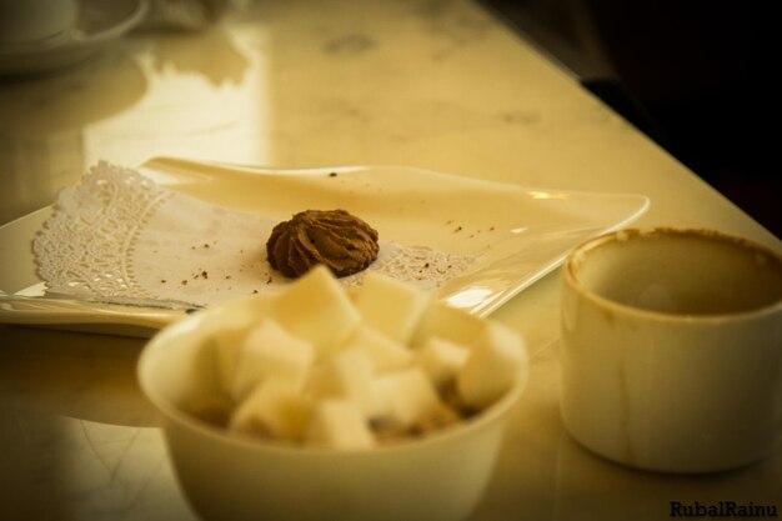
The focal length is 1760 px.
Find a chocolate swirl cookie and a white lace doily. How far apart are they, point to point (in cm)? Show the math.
Chocolate swirl cookie: at (322, 243), depth ≈ 58.2 cm
White lace doily: at (179, 248), depth ≈ 60.2 cm
Offset across the image ≈ 5.0 cm
Depth offset = 60.2 − 58.2 = 2.0 cm
Straight-line distance = √(offset across the image² + depth offset²) = √(5.0² + 2.0²) = 5.4 cm
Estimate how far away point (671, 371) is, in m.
0.446
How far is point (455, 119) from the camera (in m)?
0.795
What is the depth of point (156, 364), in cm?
42.1
